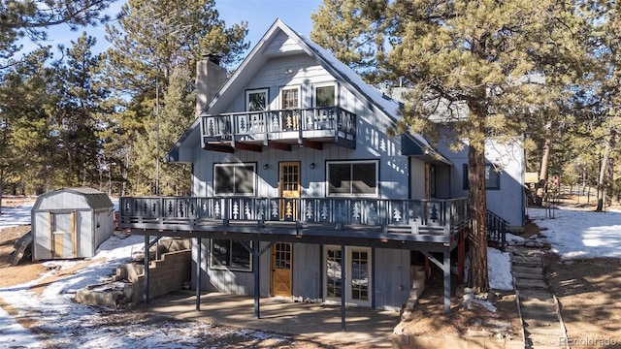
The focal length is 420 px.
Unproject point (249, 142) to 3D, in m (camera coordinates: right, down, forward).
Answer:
(-2.04, -1.09, 14.05)

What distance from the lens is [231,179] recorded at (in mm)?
16250

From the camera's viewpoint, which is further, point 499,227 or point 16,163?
point 16,163

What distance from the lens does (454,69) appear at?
10.5 metres

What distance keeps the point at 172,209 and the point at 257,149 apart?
3688mm

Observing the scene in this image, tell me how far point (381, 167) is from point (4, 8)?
1146 cm

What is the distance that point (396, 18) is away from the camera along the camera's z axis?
1161cm

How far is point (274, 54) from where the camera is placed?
15125mm

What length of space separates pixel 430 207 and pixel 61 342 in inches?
397

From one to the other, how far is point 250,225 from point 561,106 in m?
9.73

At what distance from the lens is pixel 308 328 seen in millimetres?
12078

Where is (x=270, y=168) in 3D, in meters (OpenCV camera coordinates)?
(-1.50, -0.24, 15.59)

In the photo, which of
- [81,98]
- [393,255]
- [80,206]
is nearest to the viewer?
[393,255]

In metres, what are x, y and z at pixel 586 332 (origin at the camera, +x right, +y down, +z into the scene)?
(6.67, 3.81, 10.09)

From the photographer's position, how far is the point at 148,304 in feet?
48.0

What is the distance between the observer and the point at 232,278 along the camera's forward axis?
16.2 m

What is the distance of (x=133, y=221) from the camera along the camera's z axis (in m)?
14.7

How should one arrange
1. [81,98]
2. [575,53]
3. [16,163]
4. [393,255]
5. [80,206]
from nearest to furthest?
[575,53], [393,255], [80,206], [16,163], [81,98]

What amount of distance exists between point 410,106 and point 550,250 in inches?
388

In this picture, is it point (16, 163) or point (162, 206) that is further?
point (16, 163)

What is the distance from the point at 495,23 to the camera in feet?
32.7

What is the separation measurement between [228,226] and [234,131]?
10.5 ft
